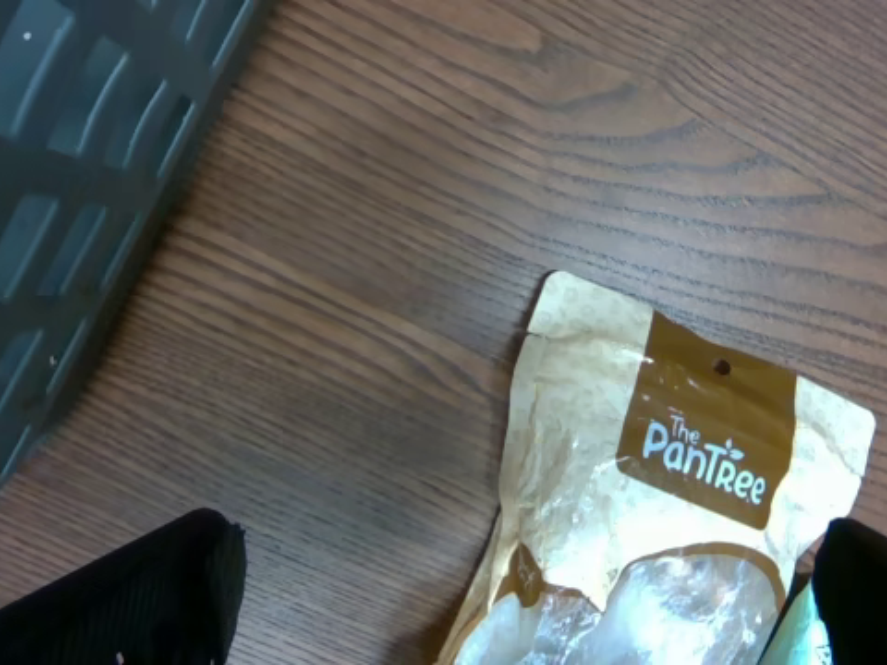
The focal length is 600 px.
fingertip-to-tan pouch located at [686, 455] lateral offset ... 60 millimeters to the right
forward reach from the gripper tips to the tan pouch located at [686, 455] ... 104 millimeters
